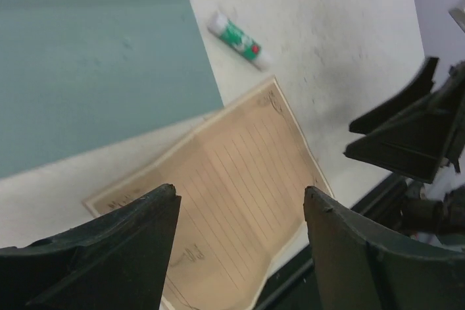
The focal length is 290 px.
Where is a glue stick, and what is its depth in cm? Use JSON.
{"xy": [222, 27], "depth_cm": 29.7}
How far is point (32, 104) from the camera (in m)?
0.208
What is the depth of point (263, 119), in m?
0.342
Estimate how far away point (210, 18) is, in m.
0.302
